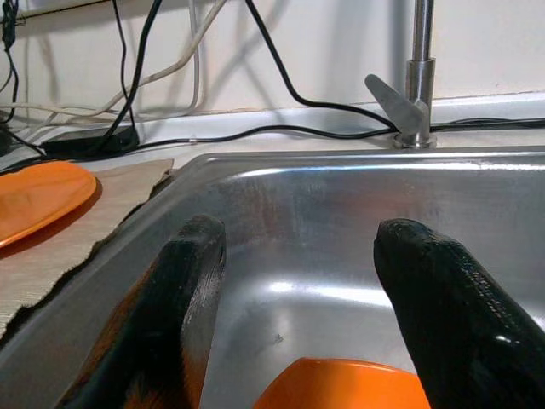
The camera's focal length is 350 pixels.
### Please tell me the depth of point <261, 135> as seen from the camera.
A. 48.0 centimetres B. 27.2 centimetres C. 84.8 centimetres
A.

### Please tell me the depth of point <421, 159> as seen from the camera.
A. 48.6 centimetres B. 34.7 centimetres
B.

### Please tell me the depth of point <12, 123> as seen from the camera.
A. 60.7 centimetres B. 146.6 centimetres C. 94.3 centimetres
A.

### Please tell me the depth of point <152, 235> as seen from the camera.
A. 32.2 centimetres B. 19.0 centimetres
A.

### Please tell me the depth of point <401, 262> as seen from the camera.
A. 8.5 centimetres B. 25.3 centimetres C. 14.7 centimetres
A.

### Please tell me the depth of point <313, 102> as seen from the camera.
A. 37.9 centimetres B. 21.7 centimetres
A.

